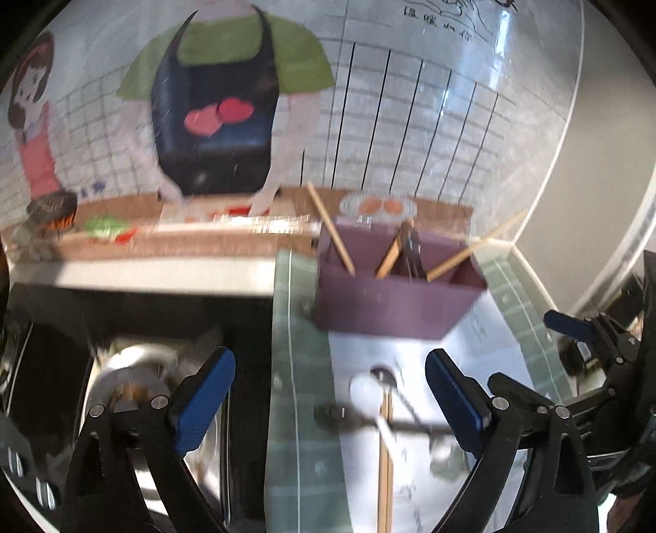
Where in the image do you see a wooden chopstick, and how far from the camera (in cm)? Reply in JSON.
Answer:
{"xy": [385, 459], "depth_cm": 20.0}

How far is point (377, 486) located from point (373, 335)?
17.8 cm

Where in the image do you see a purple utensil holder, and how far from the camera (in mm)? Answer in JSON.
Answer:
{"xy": [392, 303], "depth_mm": 252}

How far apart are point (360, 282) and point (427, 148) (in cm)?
20.7

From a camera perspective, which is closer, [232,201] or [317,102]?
[317,102]

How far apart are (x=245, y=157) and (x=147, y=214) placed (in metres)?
0.18

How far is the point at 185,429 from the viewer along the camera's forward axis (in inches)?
2.40

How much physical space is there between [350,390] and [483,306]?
0.881 feet

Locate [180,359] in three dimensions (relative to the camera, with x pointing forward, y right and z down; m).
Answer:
(0.194, -0.137, 0.076)

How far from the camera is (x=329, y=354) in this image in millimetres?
280

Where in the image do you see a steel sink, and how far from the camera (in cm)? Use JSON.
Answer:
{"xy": [135, 381], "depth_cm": 18.4}

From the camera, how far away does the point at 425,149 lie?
28.4 centimetres

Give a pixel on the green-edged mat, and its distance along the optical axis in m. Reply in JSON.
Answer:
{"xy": [303, 370], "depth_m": 0.252}

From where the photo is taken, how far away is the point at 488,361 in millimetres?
288

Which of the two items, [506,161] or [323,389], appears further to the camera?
[506,161]

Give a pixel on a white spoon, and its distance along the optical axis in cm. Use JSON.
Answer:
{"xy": [369, 393], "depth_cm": 25.1}

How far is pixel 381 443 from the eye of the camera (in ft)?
0.70

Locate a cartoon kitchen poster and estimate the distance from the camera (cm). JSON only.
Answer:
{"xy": [221, 115], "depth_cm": 22.9}

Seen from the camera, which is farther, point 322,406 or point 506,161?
point 506,161

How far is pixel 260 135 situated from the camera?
0.838ft

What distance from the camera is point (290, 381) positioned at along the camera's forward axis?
237 millimetres

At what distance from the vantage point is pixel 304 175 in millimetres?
302

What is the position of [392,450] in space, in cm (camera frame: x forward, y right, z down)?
(20.7, 6.5, 17.7)
